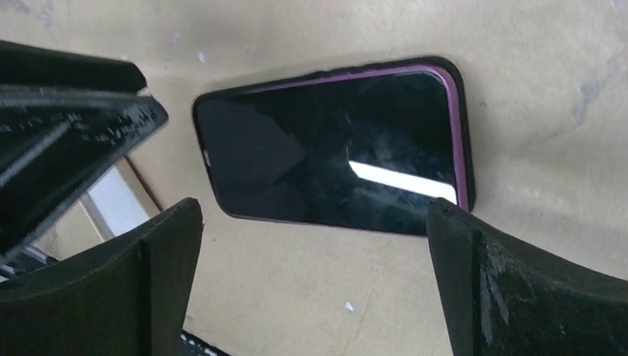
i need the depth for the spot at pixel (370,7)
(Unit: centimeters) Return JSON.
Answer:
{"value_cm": 17.3}
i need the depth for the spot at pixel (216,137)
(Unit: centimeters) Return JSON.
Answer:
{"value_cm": 23.5}
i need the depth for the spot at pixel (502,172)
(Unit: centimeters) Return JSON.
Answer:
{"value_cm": 17.0}
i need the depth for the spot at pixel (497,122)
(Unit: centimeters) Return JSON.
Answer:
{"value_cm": 16.4}
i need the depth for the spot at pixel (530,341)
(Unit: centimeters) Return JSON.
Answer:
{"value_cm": 7.9}
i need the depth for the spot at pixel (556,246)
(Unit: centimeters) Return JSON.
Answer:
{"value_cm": 16.9}
